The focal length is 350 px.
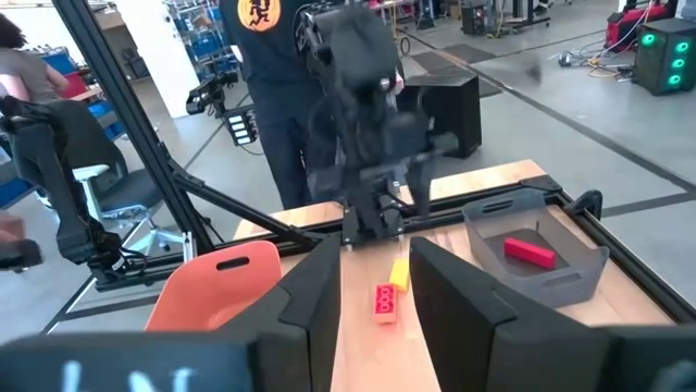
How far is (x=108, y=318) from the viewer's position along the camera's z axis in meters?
1.92

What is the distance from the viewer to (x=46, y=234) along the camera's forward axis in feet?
8.91

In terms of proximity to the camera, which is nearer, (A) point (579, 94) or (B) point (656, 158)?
(B) point (656, 158)

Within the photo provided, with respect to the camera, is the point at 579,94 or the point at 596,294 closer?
the point at 596,294

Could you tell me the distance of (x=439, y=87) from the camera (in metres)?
2.39

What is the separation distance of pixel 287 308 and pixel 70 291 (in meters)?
2.85

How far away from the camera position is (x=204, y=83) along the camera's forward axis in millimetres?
1786

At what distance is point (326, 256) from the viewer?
88 millimetres

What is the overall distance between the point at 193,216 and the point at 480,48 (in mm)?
5393

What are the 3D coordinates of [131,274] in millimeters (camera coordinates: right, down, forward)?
(-480, 182, 775)

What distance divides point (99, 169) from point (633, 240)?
8.642 ft

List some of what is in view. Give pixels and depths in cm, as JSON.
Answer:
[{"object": "red block", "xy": [531, 250], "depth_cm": 55.0}]

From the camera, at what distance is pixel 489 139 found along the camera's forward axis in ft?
9.04

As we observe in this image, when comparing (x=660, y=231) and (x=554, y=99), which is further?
(x=554, y=99)

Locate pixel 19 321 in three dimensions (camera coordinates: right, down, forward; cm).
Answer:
(-193.5, 76.0, 205.1)

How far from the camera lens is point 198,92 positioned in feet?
5.58

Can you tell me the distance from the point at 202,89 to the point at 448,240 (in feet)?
5.07

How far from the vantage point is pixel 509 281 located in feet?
1.52
